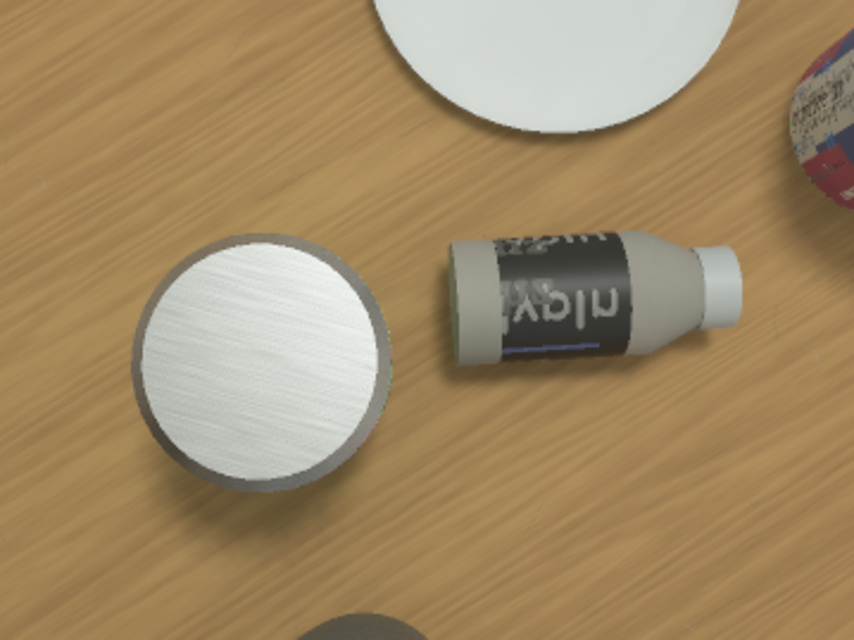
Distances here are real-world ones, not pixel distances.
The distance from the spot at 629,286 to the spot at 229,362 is 0.15m.
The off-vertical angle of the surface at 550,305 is 78 deg.
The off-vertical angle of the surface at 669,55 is 70 deg.
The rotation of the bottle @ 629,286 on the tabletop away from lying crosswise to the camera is 4 deg.
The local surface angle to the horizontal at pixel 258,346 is 0 deg.
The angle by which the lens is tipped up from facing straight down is 5 deg.
